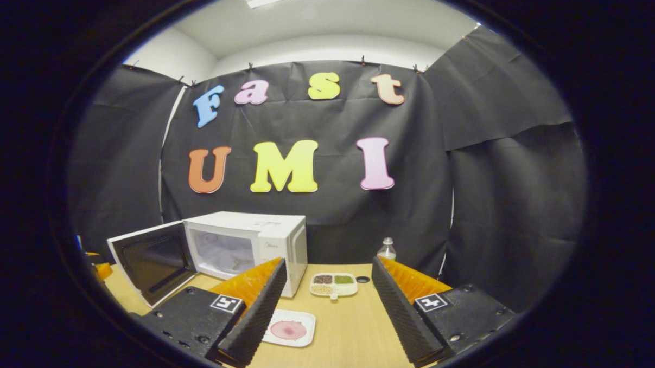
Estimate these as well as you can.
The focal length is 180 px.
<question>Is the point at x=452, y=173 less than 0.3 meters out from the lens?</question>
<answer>No.</answer>
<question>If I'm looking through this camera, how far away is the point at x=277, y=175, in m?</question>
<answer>Around 0.844 meters.</answer>
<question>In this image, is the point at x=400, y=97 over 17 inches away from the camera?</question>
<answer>Yes.</answer>
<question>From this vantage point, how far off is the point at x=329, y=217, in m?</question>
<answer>Around 0.799 meters.</answer>
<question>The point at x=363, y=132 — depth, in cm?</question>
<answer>Around 83.9 centimeters.</answer>
